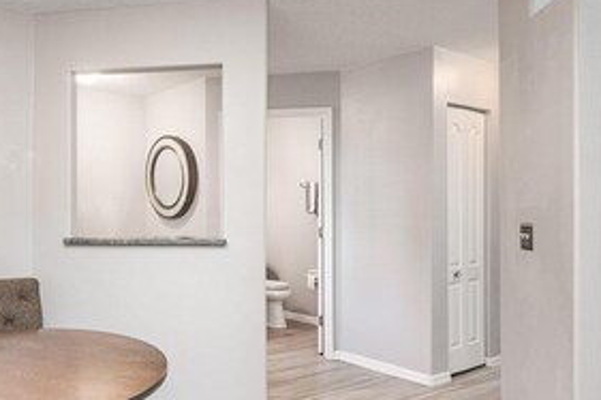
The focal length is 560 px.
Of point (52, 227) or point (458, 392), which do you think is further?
point (458, 392)

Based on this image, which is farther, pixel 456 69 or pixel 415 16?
pixel 456 69

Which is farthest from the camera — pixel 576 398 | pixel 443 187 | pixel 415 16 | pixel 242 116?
pixel 443 187

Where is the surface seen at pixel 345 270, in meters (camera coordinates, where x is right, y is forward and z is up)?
(0.34, 5.09, -0.63)

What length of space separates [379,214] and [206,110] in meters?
1.68

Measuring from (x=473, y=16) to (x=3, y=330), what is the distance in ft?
11.0

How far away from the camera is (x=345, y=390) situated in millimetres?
4192

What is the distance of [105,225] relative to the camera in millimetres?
4320

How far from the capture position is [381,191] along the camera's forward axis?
4.85 m

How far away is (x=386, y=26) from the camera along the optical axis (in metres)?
3.92

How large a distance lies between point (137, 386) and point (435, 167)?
330cm

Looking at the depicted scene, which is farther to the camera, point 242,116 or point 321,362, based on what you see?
point 321,362

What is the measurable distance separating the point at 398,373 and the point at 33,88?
3.45 metres

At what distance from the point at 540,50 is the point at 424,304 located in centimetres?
225

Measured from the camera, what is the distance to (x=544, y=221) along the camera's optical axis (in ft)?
9.03

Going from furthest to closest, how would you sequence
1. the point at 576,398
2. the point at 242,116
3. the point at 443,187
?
the point at 443,187
the point at 242,116
the point at 576,398

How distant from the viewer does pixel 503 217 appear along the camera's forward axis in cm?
326

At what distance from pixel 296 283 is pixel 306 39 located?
3.40m

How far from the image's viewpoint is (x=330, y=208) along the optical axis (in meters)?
5.12

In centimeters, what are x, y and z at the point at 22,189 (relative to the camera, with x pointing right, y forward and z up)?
(-171, 318, 6)

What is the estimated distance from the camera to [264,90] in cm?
318

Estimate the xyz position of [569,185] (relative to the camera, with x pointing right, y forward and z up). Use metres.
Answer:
(1.05, 2.52, 0.06)

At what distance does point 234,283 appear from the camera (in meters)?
3.15
